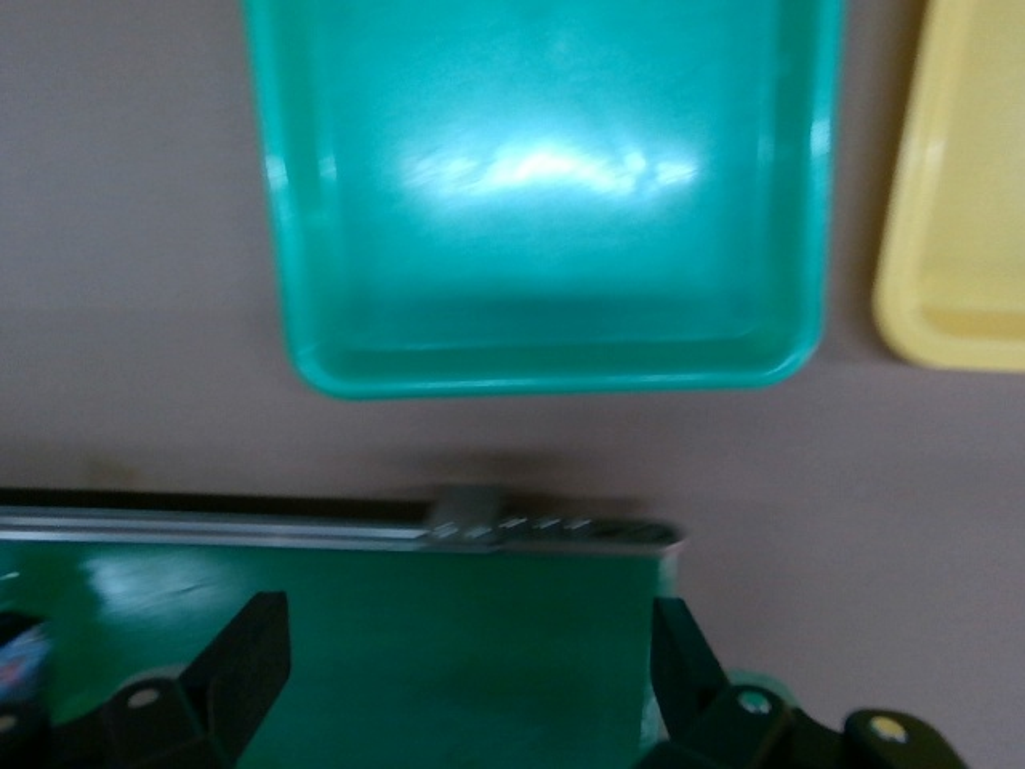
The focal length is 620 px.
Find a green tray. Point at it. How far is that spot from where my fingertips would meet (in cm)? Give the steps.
Where the fingertips would meet: at (475, 612), depth ≈ 16.4 cm
Green tray: at (535, 196), depth ≈ 30.0 cm
Forward = object depth - fingertip depth = 30.0 - 16.4 = 13.6 cm
Right of the fingertips ≈ 2.0 cm
Down from the fingertips ≈ -15.2 cm
Total distance = sqrt(forward^2 + right^2 + down^2) = sqrt(13.6^2 + 2.0^2 + (-15.2)^2) = 20.5 cm
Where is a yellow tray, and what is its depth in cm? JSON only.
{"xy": [952, 273], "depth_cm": 29.8}
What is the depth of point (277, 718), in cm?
29.6
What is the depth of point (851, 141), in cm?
28.7
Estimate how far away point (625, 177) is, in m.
0.295
